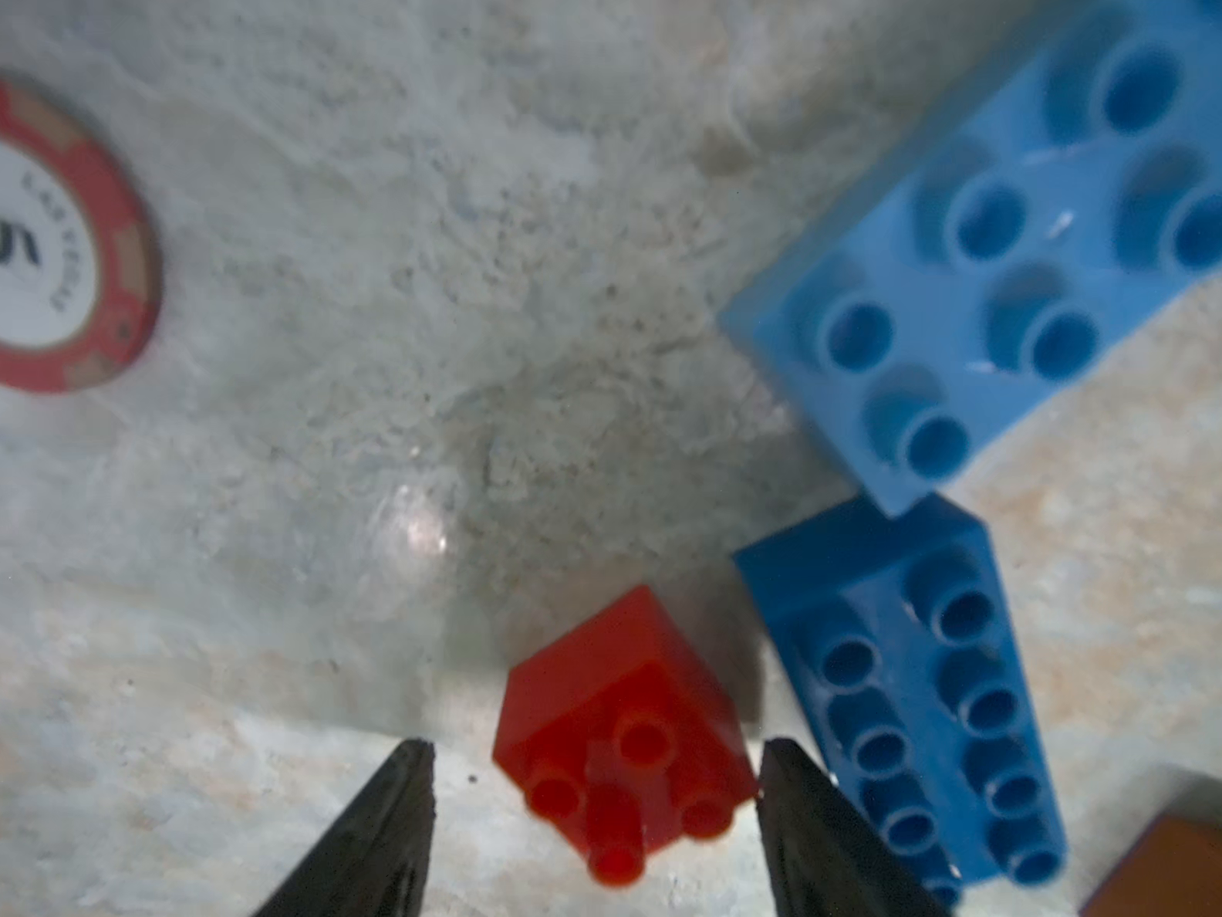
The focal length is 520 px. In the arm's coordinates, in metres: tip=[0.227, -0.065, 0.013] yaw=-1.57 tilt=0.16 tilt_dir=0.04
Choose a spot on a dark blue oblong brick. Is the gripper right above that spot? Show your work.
Dark blue oblong brick: at (920, 712)
Where the gripper would land: (595, 757)
Gap right in the image ≈ 0.049 m
Gap up in the image ≈ 0.019 m
Image right, in the arm's axes = (cos(yaw), sin(yaw)) = (cos(-1.57), sin(-1.57)) = (0.001, -1.000)
Image up, in the arm's axes = (-sin(yaw), cos(yaw)) = (1.000, 0.001)
Move = gap right × image right + gap up × image up = 0.049 × (0.001, -1.000) + 0.019 × (1.000, 0.001) = (0.019, -0.049) m
Target = tip + move = (0.227, -0.065) + (0.019, -0.049) = (0.246, -0.114) m
Length of the move = √(0.019² + (-0.049)²) = 0.053 m
Lined up (within 0.02 m)? 0.053 ≥ 0.02, so no
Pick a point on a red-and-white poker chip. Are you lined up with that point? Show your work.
Red-and-white poker chip: at (12, 231)
Where the gripper would land: (595, 757)
Gap right in the image ≈ -0.084 m
Gap up in the image ≈ 0.084 m
Image right, in the arm's axes = (cos(yaw), sin(yaw)) = (cos(-1.57), sin(-1.57)) = (0.001, -1.000)
Image up, in the arm's axes = (-sin(yaw), cos(yaw)) = (1.000, 0.001)
Move = gap right × image right + gap up × image up = -0.084 × (0.001, -1.000) + 0.084 × (1.000, 0.001) = (0.084, 0.084) m
Target = tip + move = (0.227, -0.065) + (0.084, 0.084) = (0.311, 0.019) m
Length of the move = √(0.084² + 0.084²) = 0.119 m
Lined up (within 0.02 m)? 0.119 ≥ 0.02, so no
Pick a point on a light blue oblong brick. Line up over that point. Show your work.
Light blue oblong brick: at (1027, 255)
Where the gripper would land: (595, 757)
Gap right in the image ≈ 0.048 m
Gap up in the image ≈ 0.080 m
Image right, in the arm's axes = (cos(yaw), sin(yaw)) = (cos(-1.57), sin(-1.57)) = (0.001, -1.000)
Image up, in the arm's axes = (-sin(yaw), cos(yaw)) = (1.000, 0.001)
Move = gap right × image right + gap up × image up = 0.048 × (0.001, -1.000) + 0.080 × (1.000, 0.001) = (0.080, -0.048) m
Target = tip + move = (0.227, -0.065) + (0.080, -0.048) = (0.307, -0.113) m
Length of the move = √(0.080² + (-0.048)²) = 0.093 m
Lined up to begin with (within 0.02 m)? 0.093 ≥ 0.02, so no
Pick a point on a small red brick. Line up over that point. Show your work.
Small red brick: at (611, 712)
Where the gripper would land: (595, 757)
Gap right in the image ≈ 0.002 m
Gap up in the image ≈ 0.020 m
Image right, in the arm's axes = (cos(yaw), sin(yaw)) = (cos(-1.57), sin(-1.57)) = (0.001, -1.000)
Image up, in the arm's axes = (-sin(yaw), cos(yaw)) = (1.000, 0.001)
Move = gap right × image right + gap up × image up = 0.002 × (0.001, -1.000) + 0.020 × (1.000, 0.001) = (0.020, -0.002) m
Target = tip + move = (0.227, -0.065) + (0.020, -0.002) = (0.247, -0.067) m
Length of the move = √(0.020² + (-0.002)²) = 0.02010 m
Lined up to begin with (within 0.02 m)? 0.02010 ≥ 0.02, so no
